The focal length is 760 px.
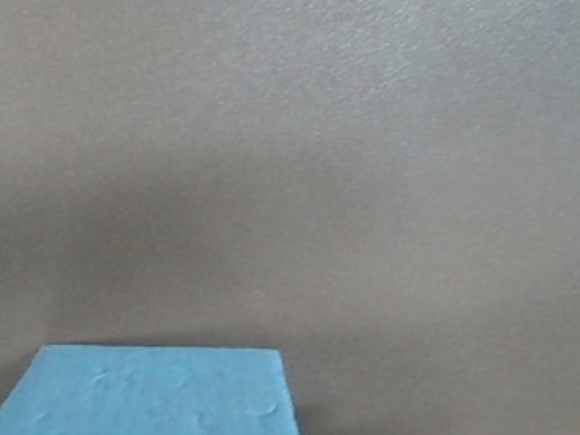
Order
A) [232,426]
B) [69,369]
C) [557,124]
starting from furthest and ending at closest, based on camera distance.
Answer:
[557,124], [69,369], [232,426]

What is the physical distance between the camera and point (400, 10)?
0.184 m

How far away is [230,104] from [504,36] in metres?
0.069

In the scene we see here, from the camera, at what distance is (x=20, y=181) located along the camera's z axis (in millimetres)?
180

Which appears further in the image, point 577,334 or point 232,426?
point 577,334

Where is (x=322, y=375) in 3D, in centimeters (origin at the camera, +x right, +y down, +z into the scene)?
(0.8, 4.0, 19.4)

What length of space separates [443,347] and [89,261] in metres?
0.092

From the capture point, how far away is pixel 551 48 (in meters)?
0.189

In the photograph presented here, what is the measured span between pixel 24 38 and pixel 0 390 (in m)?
0.088

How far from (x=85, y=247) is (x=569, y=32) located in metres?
0.130

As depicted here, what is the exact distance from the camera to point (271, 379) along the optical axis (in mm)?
171

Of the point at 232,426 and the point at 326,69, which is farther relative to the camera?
the point at 326,69

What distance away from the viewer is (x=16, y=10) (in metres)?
0.174

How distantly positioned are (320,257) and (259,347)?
1.08 inches

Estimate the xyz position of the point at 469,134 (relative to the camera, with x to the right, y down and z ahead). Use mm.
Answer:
(44, -21, 190)

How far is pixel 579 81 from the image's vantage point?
19.1 cm

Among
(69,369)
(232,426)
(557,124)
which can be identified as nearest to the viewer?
(232,426)

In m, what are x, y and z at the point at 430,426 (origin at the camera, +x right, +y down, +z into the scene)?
(0.035, 0.053, 0.199)

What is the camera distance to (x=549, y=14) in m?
0.188

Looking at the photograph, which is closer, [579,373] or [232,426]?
[232,426]

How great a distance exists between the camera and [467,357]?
198mm

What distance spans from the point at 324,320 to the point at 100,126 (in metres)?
0.073

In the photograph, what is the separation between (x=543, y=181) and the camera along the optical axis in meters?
0.194
